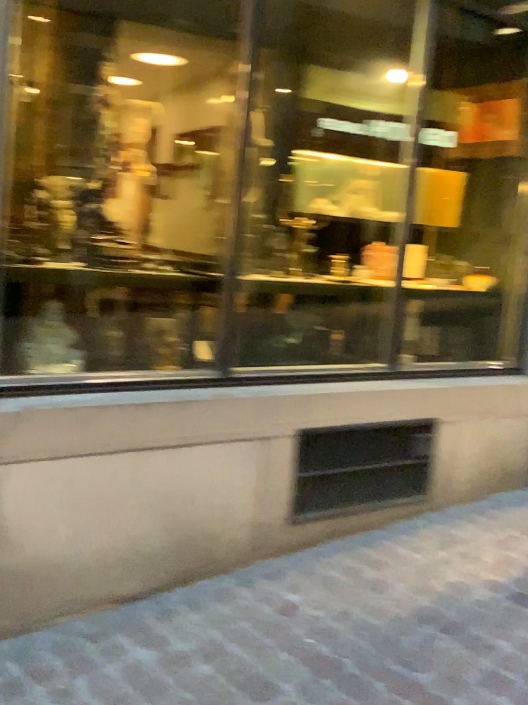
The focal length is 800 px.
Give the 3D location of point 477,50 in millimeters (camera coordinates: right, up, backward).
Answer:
(1044, 1475, -3870)

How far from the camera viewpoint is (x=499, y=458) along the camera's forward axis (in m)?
3.30

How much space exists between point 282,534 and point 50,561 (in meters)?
0.80

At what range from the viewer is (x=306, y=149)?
3098 millimetres

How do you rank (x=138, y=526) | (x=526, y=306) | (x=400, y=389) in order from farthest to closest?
(x=526, y=306), (x=400, y=389), (x=138, y=526)

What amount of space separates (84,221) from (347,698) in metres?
1.63

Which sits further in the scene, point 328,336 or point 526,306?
point 526,306

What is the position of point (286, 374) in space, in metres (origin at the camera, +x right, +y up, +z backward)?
(0.08, -0.07, -2.81)

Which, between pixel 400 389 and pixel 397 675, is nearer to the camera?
pixel 397 675

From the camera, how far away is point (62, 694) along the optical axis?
2042 mm

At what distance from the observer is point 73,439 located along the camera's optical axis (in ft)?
7.31

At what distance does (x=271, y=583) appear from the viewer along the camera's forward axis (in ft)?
8.60

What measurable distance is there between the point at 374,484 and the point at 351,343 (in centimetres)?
57

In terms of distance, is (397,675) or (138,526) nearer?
(397,675)

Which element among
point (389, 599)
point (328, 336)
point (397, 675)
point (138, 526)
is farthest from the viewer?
point (328, 336)

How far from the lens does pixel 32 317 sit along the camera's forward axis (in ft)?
7.22

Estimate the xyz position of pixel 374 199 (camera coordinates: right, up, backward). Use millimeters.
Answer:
(455, 632, -3295)

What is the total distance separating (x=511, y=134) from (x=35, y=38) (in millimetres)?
2518

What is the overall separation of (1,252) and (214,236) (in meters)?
0.72

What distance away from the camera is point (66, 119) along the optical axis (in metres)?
2.73

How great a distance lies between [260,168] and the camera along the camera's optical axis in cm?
293

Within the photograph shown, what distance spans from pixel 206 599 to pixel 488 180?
2429mm

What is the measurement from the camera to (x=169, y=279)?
2.57 m
